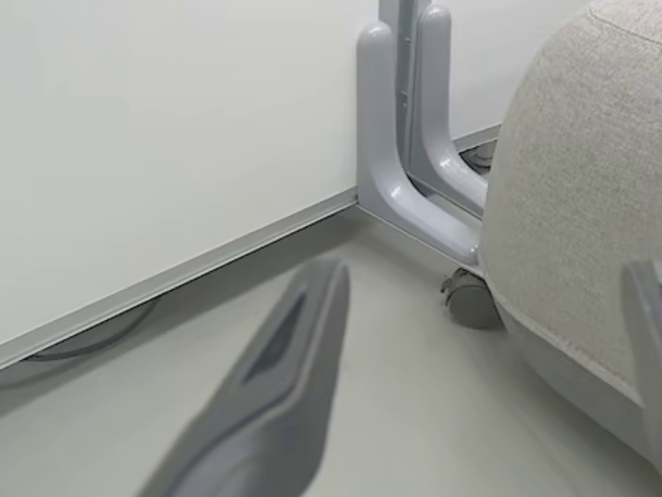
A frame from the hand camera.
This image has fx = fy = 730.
Check the photo: how much farther is point <64, 354> than point <58, 145>?
Answer:
Around 14.3 cm deeper.
Depth reading at point <85, 88>?
Answer:
51.6 cm from the camera.
Distance between point <58, 145> and point <21, 402> please
Answer:
22.5 cm or so.
Tell which is farther away: point <109, 31> or point <389, 374>.
Answer:
Point <389, 374>, by depth.
